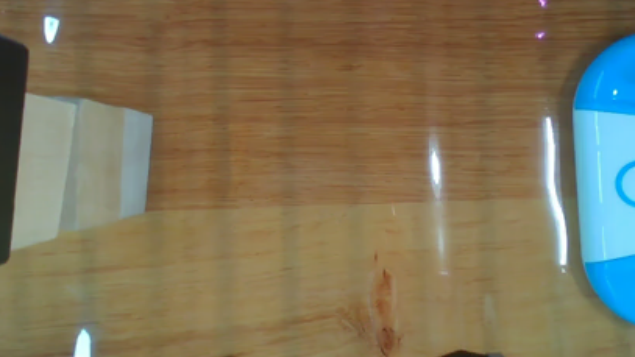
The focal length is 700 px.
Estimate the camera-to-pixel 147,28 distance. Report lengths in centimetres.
41.7
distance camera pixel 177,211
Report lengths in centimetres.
41.8
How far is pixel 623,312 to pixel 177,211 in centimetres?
26.1
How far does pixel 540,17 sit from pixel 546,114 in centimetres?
5.7
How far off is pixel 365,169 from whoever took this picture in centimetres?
41.3
